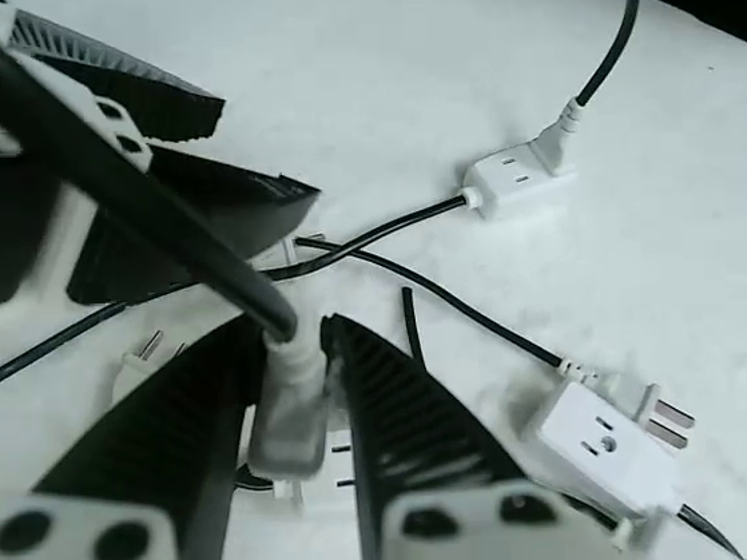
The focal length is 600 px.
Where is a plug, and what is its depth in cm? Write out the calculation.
Location: (600, 453)
Edges: (582, 495), (635, 423)
Apparent span = √((635 - 582)² + (495 - 423)²) = 89 px
Physical span ≈ 3.3 cm
Distance = focal length · physical span / apparent span = 600 · 3.3 / 89 = 22.2 cm
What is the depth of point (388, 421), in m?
0.096
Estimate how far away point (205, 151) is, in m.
0.303
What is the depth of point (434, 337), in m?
0.260
